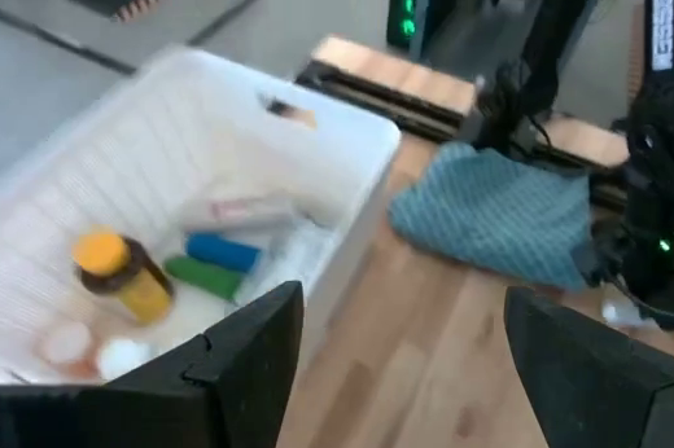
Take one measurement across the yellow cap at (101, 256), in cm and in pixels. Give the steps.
True size ≈ 4.7 cm
Opposite edges: (101, 232), (101, 275)
Apparent size = 275 - 232 = 43 px
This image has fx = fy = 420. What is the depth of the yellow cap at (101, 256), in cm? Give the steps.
Depth = focal length * true size / apparent size = 420 * 4.7 / 43 = 45.9 cm
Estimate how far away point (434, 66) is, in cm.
195.2
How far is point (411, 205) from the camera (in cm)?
61.0
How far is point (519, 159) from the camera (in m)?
0.687
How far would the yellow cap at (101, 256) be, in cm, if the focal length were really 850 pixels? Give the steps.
Depth = focal length * true size / apparent size = 850 * 4.7 / 43 = 92.9 cm
